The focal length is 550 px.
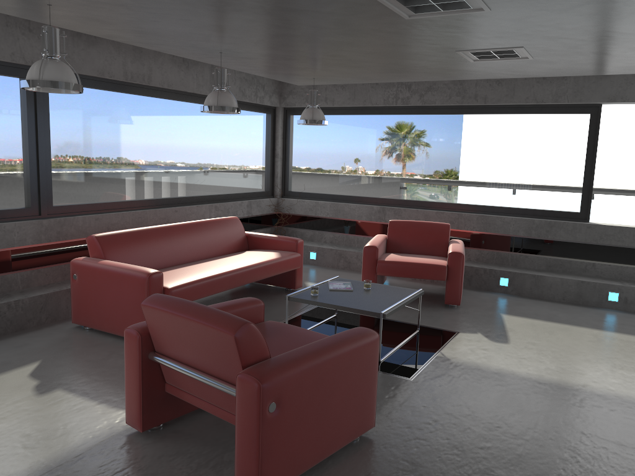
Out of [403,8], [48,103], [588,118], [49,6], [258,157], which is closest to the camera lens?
[403,8]

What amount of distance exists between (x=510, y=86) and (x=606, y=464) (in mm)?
5308

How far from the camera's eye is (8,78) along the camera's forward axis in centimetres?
522

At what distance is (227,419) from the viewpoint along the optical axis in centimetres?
300

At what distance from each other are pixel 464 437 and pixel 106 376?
8.56ft

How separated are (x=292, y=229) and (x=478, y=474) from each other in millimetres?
6421

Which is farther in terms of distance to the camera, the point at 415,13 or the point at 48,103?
the point at 48,103

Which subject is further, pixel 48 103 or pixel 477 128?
pixel 477 128

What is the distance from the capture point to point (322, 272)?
8.09 m

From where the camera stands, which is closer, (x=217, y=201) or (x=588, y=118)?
(x=588, y=118)

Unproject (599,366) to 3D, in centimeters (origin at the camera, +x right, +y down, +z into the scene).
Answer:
(241, 110, 470)

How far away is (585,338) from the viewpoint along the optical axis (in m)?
5.46

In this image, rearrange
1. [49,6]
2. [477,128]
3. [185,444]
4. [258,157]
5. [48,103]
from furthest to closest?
[258,157] > [477,128] > [48,103] > [49,6] > [185,444]

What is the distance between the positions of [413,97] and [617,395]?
16.5 ft

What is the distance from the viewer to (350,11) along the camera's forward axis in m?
3.59

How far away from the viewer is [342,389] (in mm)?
3065

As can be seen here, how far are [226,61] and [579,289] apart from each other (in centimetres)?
495

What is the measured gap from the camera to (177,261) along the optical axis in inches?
235

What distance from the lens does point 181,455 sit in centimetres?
311

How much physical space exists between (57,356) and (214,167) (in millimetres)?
4036

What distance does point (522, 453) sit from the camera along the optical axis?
10.7 feet

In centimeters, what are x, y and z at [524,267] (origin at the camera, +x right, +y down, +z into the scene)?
(279, 40, 741)

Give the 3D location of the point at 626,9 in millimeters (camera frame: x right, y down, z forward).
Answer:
(1868, -1381, 3323)
